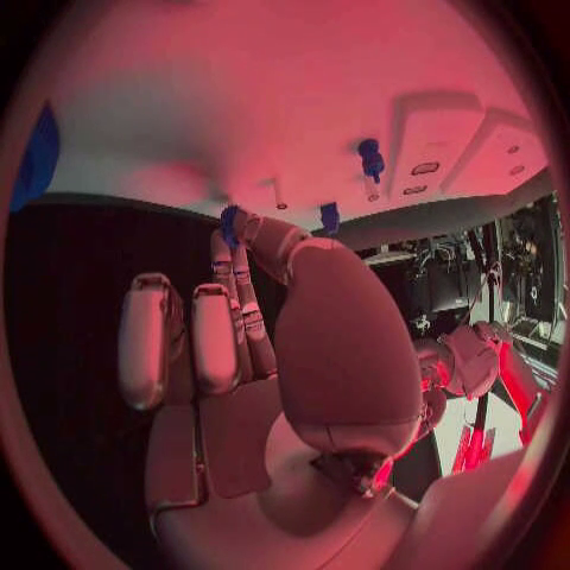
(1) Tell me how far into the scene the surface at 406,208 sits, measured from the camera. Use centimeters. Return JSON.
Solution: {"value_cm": 17.8}
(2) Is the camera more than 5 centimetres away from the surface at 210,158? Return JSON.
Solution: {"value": true}
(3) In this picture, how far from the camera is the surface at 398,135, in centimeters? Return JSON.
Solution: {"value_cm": 6.1}
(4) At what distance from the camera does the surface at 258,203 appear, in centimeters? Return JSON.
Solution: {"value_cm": 14.1}
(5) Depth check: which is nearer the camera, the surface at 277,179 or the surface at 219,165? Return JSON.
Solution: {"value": "surface at 219,165"}
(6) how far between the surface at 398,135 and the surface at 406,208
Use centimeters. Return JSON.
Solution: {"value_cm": 16.4}
